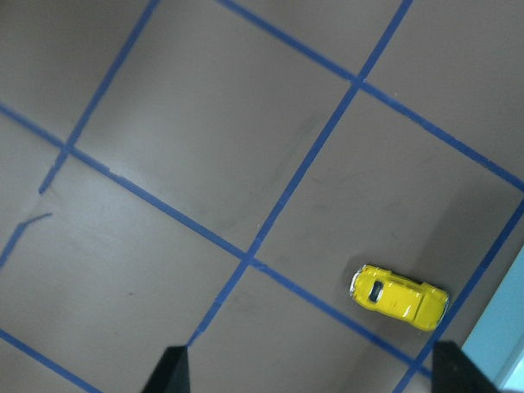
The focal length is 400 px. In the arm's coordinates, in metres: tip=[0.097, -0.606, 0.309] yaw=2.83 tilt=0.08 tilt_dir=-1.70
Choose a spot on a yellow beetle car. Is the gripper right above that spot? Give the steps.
Yellow beetle car: pixel (386, 293)
Where the gripper would land: (293, 251)
Offset right in the image ~ 0.101 m
Offset up in the image ~ -0.043 m
Image right, in the arm's axes = (cos(yaw), sin(yaw)) = (cos(2.83), sin(2.83)) = (-0.952, 0.307)
Image up, in the arm's axes = (-sin(yaw), cos(yaw)) = (-0.307, -0.952)
Move = offset right * image right + offset up * image up = 0.101 * (-0.952, 0.307) + (-0.043) * (-0.307, -0.952) = (-0.083, 0.072) m
New position = tip + move = (0.097, -0.606) + (-0.083, 0.072) = (0.014, -0.534) m
Distance to move = sqrt((-0.083)**2 + 0.072**2) = 0.110 m
Lined up (within 0.02 m)? 0.110 >= 0.02, so no
